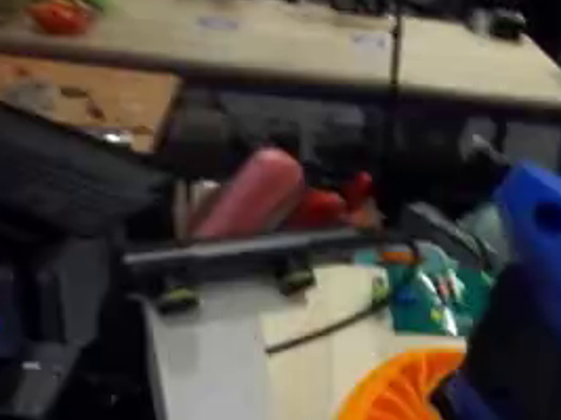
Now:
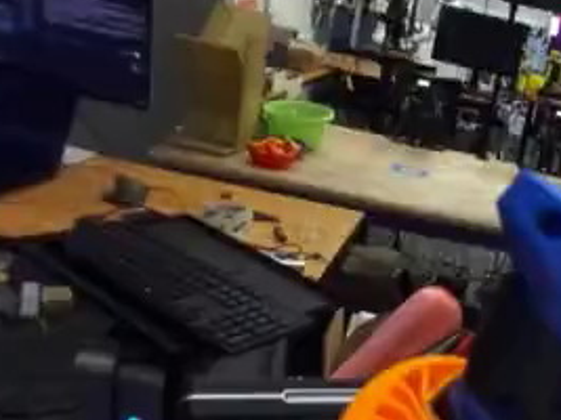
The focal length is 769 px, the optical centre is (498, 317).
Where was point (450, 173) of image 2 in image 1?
[262, 22]
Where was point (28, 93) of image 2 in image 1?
out of view
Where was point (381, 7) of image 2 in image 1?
out of view
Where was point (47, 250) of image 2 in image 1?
out of view
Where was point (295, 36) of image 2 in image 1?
out of view
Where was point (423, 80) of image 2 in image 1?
out of view
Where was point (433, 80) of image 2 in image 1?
out of view
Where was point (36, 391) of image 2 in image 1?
out of view
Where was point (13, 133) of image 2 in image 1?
out of view
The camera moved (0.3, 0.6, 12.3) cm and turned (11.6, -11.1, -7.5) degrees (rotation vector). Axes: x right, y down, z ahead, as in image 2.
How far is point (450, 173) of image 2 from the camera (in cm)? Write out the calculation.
Same point in image 1: (262, 22)
Lens distortion: small
With the camera's turn undone = (262, 22) rotated by (-11.6, 11.1, 7.5) degrees = (453, 181)
Shift in y = 181 − 173 = 8 px, too small to triangulate
Depth by eye ≈ 270.8 cm
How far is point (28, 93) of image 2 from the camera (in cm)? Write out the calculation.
Same point in image 1: out of view, so can't triangulate
Depth by eye ≈ 169.8 cm
